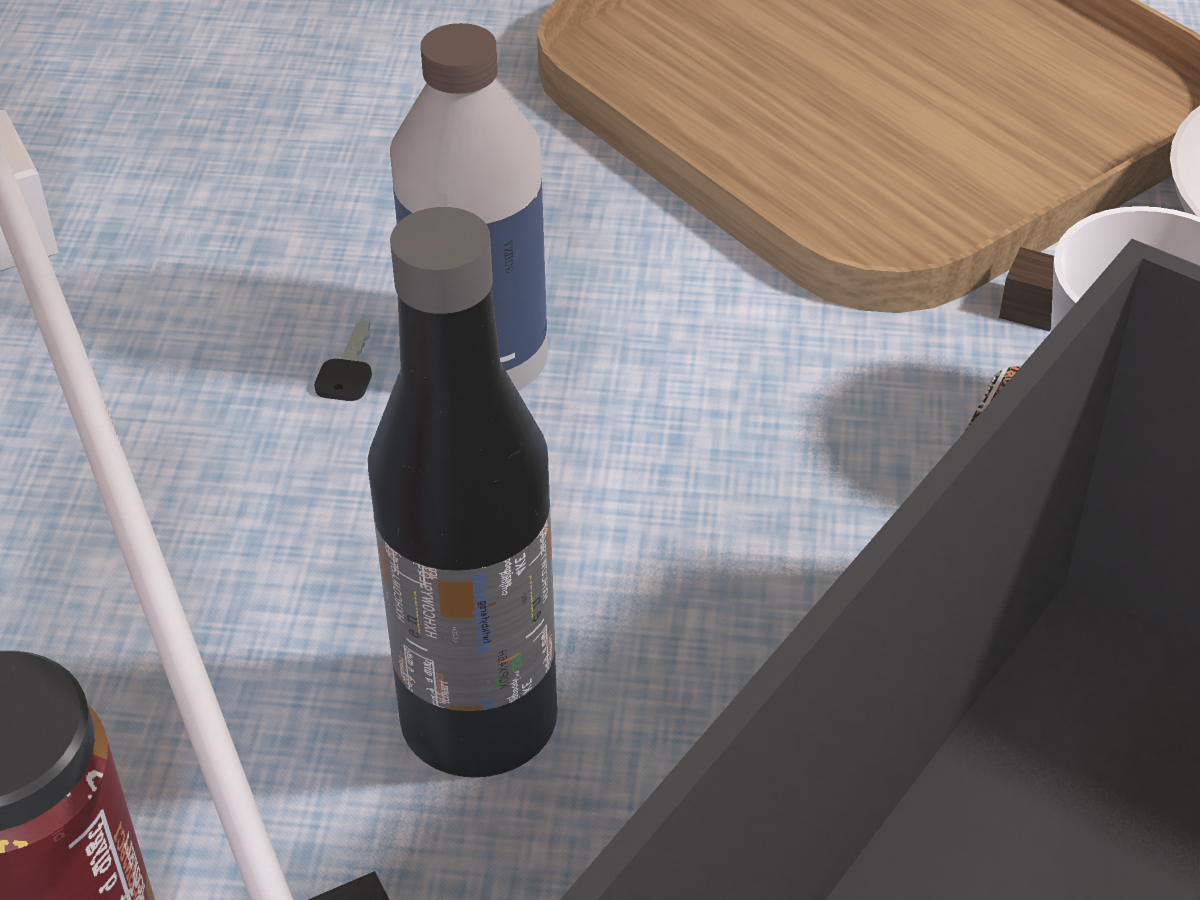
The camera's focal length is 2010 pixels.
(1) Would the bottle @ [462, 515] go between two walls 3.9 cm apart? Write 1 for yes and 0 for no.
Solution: 0
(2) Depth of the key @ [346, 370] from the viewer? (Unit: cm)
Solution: Maybe 89.8 cm.
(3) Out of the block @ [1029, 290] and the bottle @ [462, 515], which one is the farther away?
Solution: That's the block.
